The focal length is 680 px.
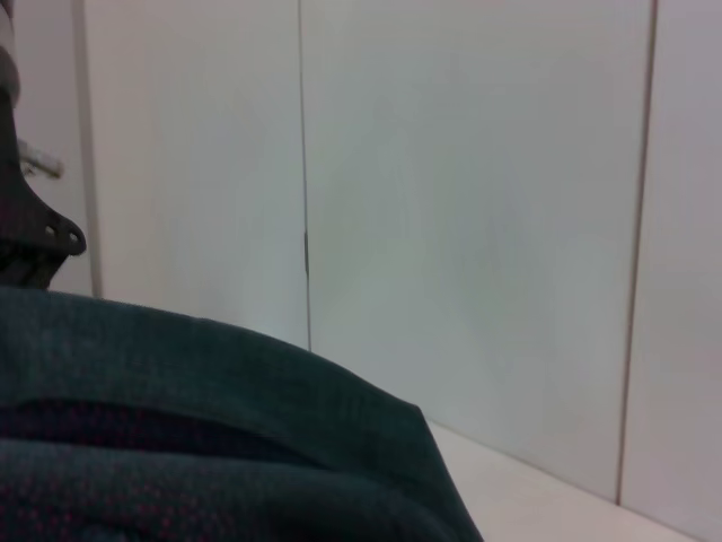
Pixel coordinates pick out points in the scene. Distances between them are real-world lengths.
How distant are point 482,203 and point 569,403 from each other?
0.524 feet

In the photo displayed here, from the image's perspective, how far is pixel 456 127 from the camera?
532 millimetres

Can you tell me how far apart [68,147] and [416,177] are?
854 mm

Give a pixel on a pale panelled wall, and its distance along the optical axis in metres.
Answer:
[473, 203], 0.530 metres

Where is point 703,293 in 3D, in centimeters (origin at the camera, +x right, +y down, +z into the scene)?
(19.6, 1.2, 40.4)

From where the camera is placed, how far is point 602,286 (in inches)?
17.86

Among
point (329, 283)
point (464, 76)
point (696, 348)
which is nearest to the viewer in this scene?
point (696, 348)

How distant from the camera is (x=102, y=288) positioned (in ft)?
4.043

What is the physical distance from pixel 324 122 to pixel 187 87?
0.285 meters

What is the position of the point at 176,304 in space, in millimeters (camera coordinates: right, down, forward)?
(-277, 45, 986)

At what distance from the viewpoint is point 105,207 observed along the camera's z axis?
3.769ft

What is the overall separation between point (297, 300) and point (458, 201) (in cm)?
26.9

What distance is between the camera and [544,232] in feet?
1.585

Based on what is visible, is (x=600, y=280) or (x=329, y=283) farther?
(x=329, y=283)

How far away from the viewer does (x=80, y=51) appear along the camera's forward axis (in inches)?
44.81

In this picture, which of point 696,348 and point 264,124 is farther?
point 264,124

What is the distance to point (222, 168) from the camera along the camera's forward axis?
2.702 feet

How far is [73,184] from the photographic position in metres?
1.208
